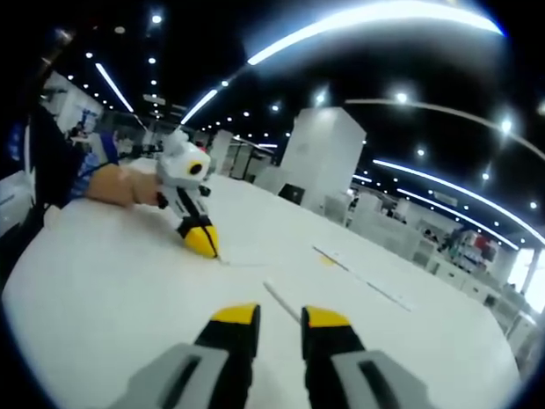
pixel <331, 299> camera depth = 23.4 centimetres.
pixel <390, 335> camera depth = 16.2 centimetres.
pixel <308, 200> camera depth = 302.8 centimetres.
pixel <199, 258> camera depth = 24.1 centimetres.
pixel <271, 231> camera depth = 46.9 centimetres.
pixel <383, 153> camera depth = 393.3 centimetres.
